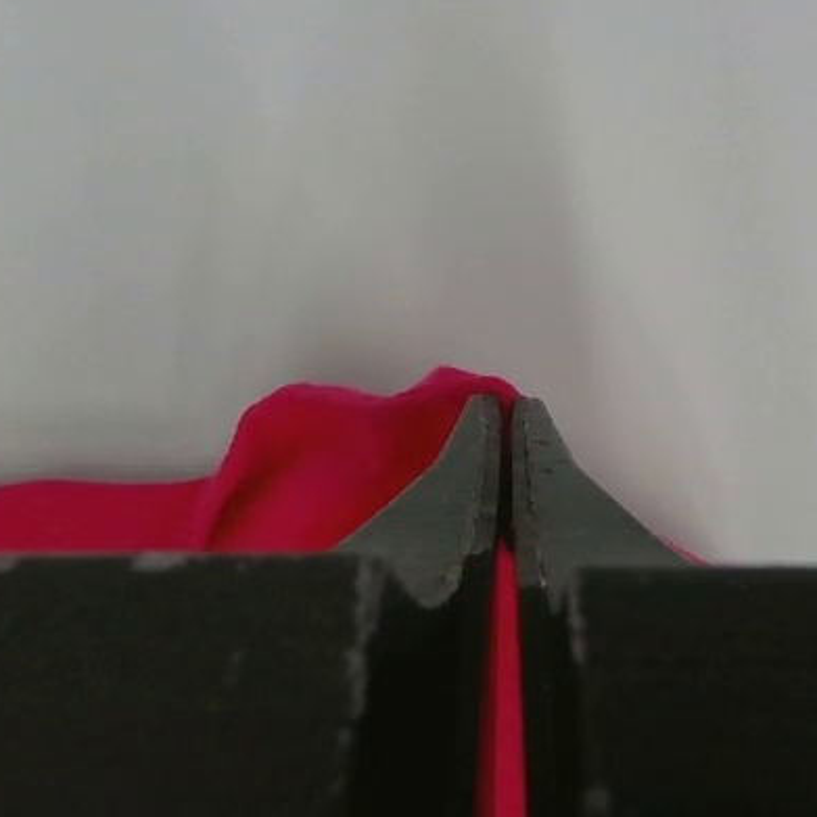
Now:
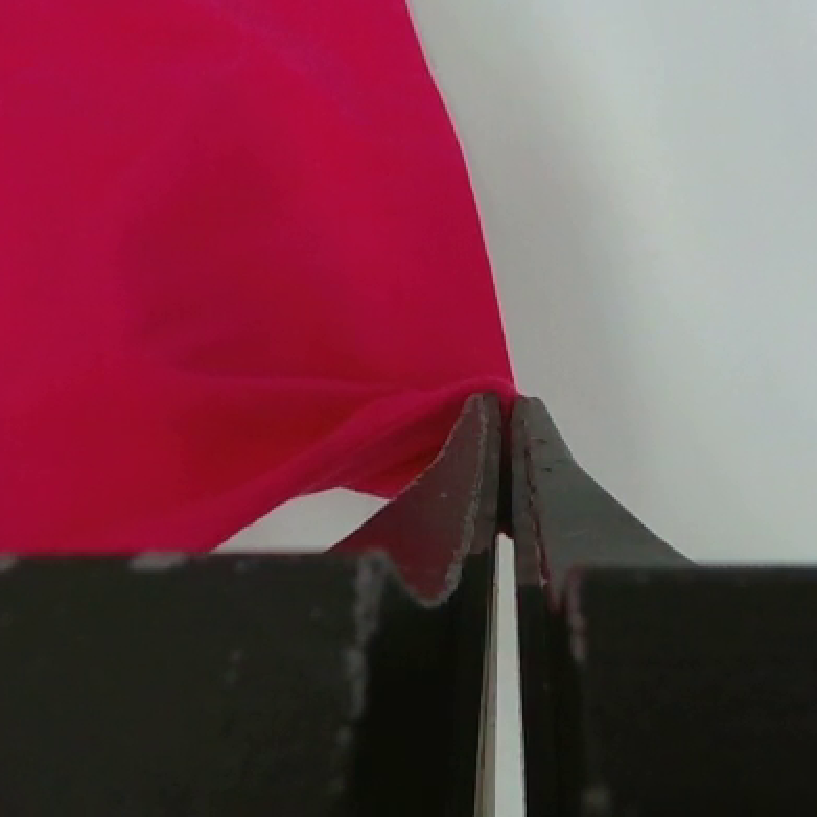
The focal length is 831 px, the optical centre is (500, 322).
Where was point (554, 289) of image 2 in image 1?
hidden
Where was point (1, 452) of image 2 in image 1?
out of view
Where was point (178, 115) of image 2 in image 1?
hidden
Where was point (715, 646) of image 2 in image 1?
on the gripper
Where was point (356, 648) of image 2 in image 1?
on the gripper
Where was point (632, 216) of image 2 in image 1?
out of view
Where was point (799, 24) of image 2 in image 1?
out of view
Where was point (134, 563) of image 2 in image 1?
on the gripper
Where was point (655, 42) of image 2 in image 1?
out of view
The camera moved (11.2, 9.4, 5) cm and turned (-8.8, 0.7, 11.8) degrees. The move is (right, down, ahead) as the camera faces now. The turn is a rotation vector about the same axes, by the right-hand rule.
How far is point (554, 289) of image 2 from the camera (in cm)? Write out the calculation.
Same point in image 1: hidden, so can't triangulate
Estimated depth ≈ 30.8 cm
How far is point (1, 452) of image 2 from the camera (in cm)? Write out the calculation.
Same point in image 1: out of view, so can't triangulate
Estimated depth ≈ 22.9 cm
